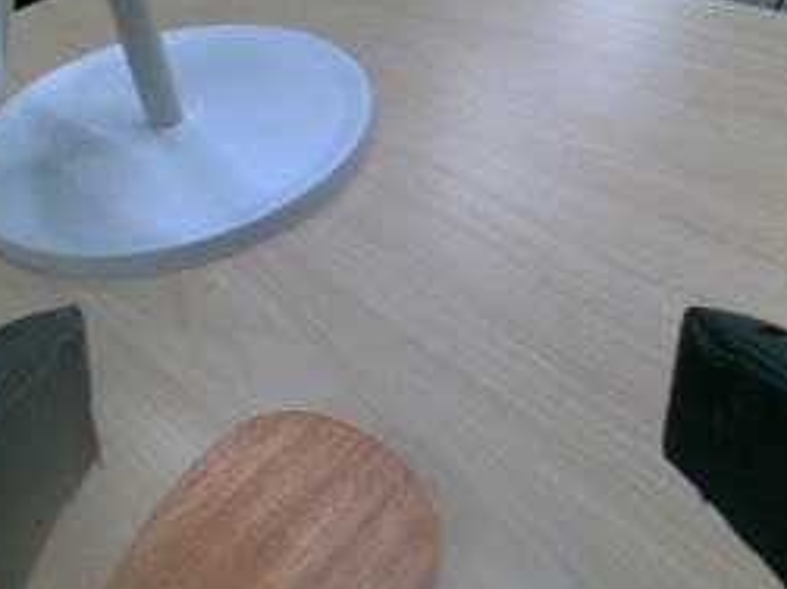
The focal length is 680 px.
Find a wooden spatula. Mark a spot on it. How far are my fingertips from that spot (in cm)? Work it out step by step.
Where the fingertips would meet: pixel (372, 333), depth ≈ 11.2 cm
Wooden spatula: pixel (271, 574), depth ≈ 18.1 cm
Forward = object depth − fingertip depth = 18.1 − 11.2 = 6.9 cm
Right of the fingertips ≈ -2.1 cm
Down from the fingertips ≈ 6.8 cm
Total distance = √(forward² + right² + down²) = √(6.9² + (-2.1)² + 6.8²) = 9.9 cm
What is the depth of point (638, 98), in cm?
33.1
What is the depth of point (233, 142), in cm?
32.4
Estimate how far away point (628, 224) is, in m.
0.270
